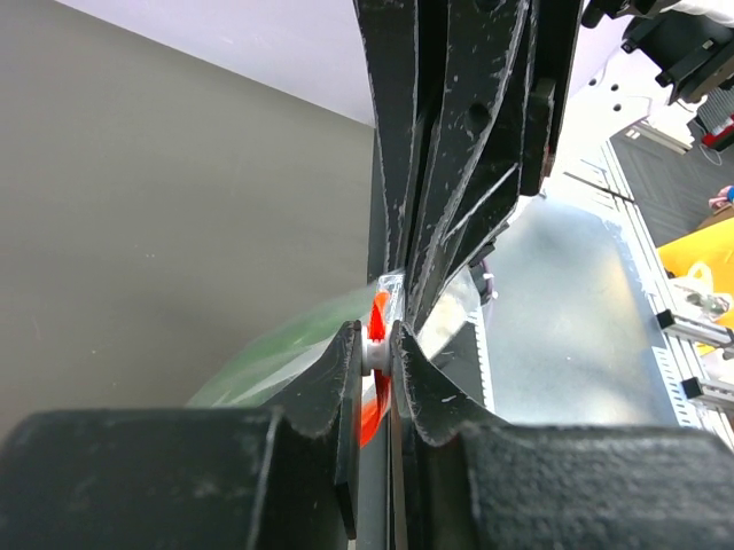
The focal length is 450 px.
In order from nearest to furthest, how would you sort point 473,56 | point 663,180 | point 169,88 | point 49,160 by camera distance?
point 473,56
point 49,160
point 169,88
point 663,180

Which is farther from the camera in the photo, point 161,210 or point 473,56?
point 161,210

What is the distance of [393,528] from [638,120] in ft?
1.47

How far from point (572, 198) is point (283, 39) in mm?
608

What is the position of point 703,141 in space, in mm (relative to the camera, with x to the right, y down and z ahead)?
(3080, -1251, 4124)

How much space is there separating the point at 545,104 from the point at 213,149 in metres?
0.49

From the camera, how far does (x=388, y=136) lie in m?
0.15

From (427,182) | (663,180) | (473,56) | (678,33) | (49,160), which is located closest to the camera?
(473,56)

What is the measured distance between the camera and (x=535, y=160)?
178 mm

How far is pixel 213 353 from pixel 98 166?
0.24 meters

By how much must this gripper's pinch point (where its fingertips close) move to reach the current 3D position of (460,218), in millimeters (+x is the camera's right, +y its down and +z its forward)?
(31, -40, 16)

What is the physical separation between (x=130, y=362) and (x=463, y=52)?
0.38 metres

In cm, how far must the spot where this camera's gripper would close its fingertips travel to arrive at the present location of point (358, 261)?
42.1

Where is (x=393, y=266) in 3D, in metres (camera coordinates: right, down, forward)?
(0.008, -0.003, 0.161)

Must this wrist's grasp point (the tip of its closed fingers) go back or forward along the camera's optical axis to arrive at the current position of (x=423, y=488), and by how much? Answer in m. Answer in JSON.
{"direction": "back", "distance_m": 0.094}

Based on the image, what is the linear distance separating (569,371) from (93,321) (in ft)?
1.89

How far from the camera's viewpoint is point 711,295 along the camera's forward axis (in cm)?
128.8

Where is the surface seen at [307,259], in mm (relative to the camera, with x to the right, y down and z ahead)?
(-77, -19, 535)

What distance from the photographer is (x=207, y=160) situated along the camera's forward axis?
546mm

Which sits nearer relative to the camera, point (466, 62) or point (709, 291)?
point (466, 62)

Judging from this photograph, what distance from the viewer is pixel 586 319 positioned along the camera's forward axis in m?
0.70

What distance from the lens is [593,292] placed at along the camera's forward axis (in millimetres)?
744

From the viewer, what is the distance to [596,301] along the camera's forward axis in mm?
735

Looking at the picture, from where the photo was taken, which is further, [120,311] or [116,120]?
[116,120]

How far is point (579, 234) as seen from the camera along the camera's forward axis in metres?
0.82

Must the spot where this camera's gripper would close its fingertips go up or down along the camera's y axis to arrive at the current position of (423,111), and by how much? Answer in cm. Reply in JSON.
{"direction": "up", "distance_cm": 7.4}

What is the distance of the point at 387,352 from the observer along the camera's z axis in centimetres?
13.3
